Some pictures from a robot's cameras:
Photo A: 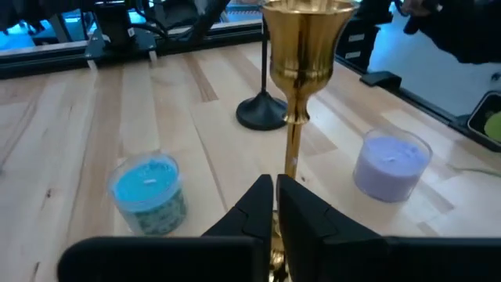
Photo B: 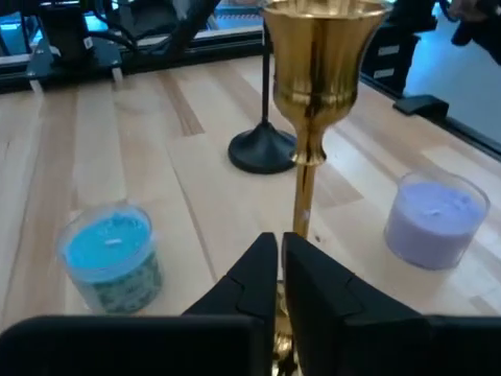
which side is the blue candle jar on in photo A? left
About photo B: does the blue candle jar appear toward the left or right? left
